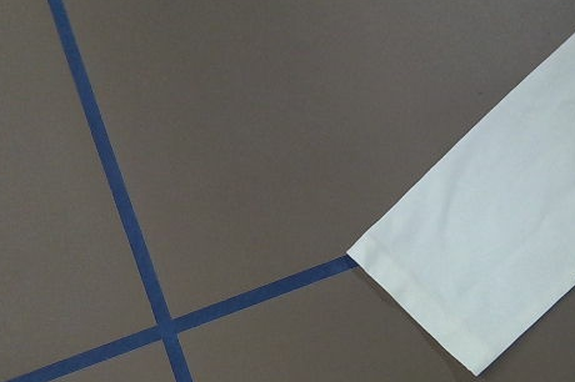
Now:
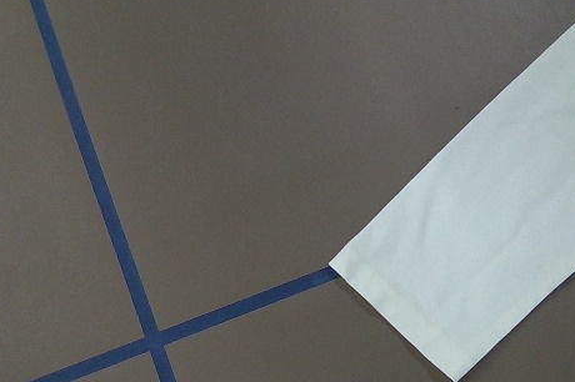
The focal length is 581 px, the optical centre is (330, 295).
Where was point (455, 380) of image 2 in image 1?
[476, 373]
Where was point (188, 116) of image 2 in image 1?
[203, 98]
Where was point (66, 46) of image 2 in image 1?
[78, 25]
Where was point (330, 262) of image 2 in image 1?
[348, 251]
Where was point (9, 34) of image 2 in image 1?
[19, 11]
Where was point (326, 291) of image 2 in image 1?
[344, 280]
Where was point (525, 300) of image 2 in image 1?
[549, 292]
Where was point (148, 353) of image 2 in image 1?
[160, 342]
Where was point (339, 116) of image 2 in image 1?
[359, 100]
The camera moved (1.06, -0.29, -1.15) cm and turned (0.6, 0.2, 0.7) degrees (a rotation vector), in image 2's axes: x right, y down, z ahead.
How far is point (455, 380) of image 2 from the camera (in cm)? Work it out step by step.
Match in image 1: (476, 373)
Lens distortion: small
With the camera's turn undone = (476, 373) rotated by (-0.6, -0.2, -0.7) degrees = (475, 377)
Disparity in x = 475 − 455 = 20 px
Pixels from centre = 475 − 330 = 145 px
Depth = (focal length × move right − pixels from centre × move ahead) / disparity = (581 × 1.06 − 145 × (-1.15)) / 20 = (615.86 − (-166.75)) / 20 = 782.61 / 20 = 39.1 cm
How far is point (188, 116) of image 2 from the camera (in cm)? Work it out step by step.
Match in image 1: (203, 98)
Lens distortion: small
With the camera's turn undone = (203, 98) rotated by (-0.6, -0.2, -0.7) degrees = (199, 106)
Disparity in x = 199 − 188 = 11 px
Pixels from centre = 199 − 330 = -131 px
Depth = (focal length × move right − pixels from centre × move ahead) / disparity = (581 × 1.06 − (-131) × (-1.15)) / 11 = (615.86 − 150.65) / 11 = 465.21 / 11 = 42.3 cm
